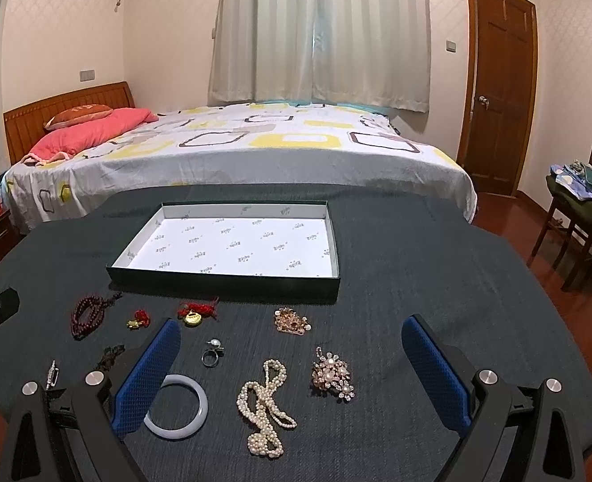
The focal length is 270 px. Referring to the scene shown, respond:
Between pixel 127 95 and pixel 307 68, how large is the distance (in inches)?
62.38

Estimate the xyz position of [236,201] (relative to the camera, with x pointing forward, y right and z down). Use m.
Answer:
(0.501, -0.111, -0.074)

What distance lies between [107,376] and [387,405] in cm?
23.8

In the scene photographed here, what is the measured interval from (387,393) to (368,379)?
0.081ft

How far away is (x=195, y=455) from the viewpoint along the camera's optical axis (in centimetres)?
16.8

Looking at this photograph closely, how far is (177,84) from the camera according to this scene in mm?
1840

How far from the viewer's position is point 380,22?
141.1 cm

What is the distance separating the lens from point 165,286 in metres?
0.34

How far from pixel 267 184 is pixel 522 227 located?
6.914ft

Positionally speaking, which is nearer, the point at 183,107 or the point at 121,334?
the point at 121,334

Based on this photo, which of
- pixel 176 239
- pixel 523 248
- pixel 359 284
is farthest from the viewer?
pixel 523 248

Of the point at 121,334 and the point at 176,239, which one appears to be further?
the point at 176,239

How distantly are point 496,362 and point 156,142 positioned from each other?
1.15 m

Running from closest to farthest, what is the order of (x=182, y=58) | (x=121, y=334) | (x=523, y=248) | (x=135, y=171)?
1. (x=121, y=334)
2. (x=135, y=171)
3. (x=523, y=248)
4. (x=182, y=58)

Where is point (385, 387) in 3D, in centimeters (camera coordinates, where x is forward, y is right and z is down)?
(23.0, 8.9, 14.3)

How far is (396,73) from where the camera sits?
1.61m

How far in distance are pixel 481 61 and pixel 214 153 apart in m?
2.23

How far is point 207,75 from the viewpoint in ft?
5.91

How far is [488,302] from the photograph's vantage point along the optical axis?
1.038 ft

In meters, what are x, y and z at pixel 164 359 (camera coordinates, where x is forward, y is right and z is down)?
(0.090, -0.051, 0.046)

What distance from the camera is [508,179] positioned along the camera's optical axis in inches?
77.99

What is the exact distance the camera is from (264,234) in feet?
1.51

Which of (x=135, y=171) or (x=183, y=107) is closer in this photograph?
(x=135, y=171)
